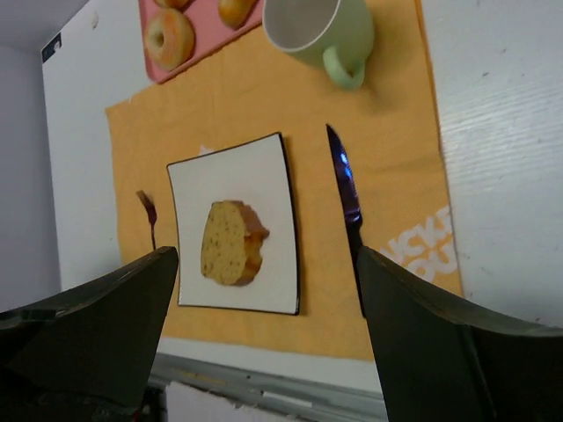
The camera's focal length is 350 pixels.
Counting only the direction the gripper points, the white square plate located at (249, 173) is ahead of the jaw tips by 23.5cm.
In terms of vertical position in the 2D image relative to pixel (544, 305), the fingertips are further up.
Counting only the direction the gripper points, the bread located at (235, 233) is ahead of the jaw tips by 17.5cm.
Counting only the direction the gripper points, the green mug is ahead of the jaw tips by 21.2cm.
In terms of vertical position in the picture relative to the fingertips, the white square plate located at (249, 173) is further up.
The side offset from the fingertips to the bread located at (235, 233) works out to 5.3cm to the left.
